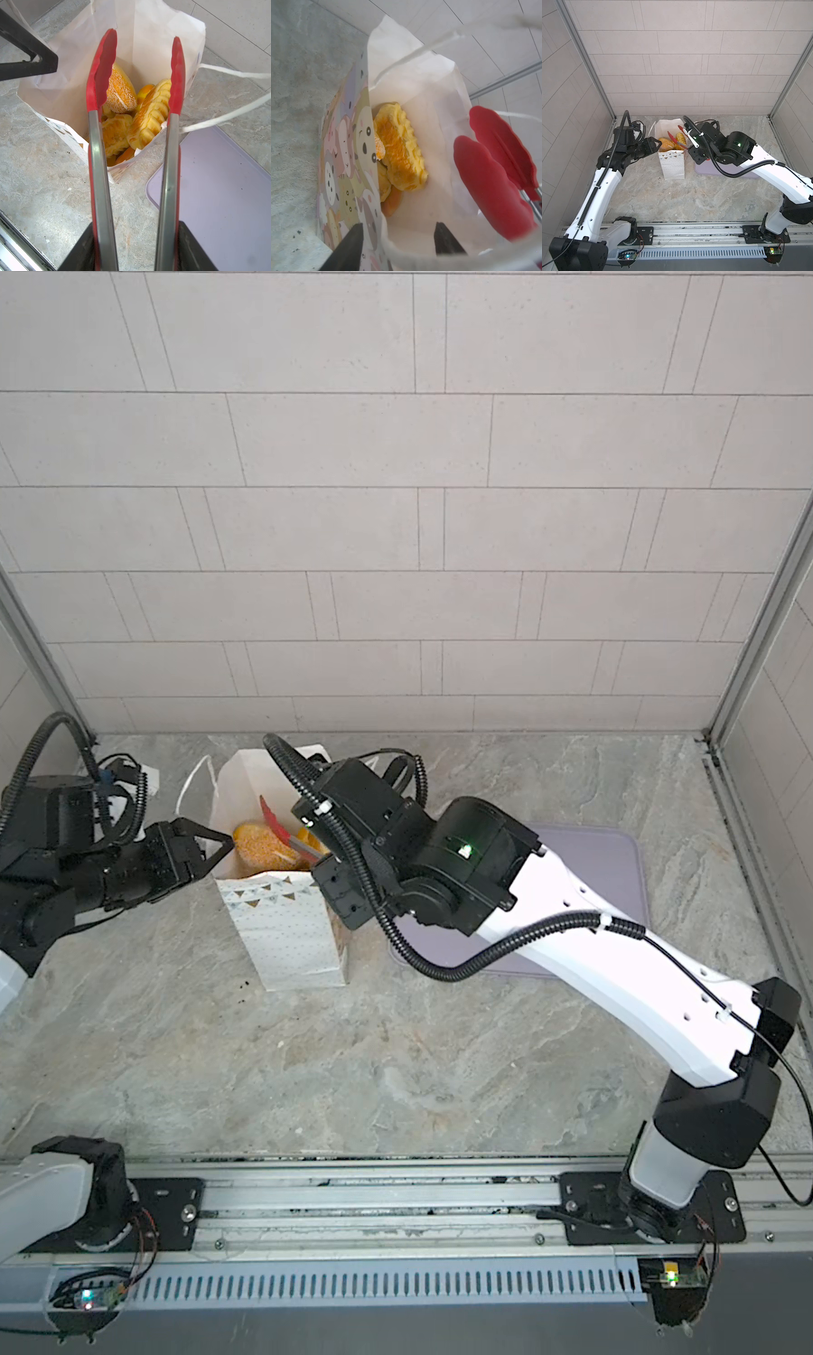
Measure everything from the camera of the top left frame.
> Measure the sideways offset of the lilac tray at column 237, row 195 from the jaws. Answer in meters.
It comes to 0.268m to the right.
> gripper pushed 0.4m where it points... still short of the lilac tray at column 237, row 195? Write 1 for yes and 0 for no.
0
